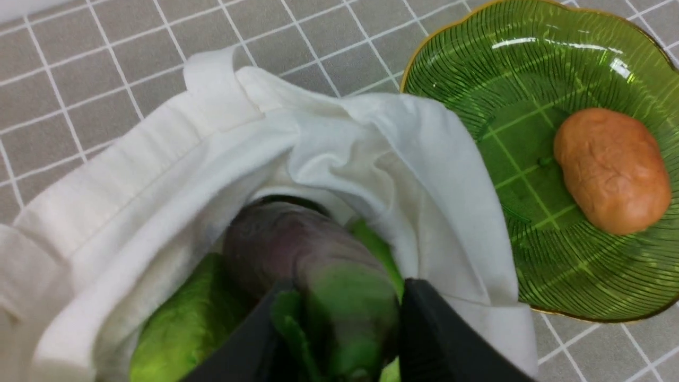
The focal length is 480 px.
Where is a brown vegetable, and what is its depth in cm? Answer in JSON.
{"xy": [607, 152], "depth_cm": 32.3}
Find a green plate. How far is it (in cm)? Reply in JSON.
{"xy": [538, 60], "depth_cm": 39.4}
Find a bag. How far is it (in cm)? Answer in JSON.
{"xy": [418, 178], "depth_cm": 17.6}
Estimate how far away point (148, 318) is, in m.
0.17
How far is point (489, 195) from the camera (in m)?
0.19
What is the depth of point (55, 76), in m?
0.36
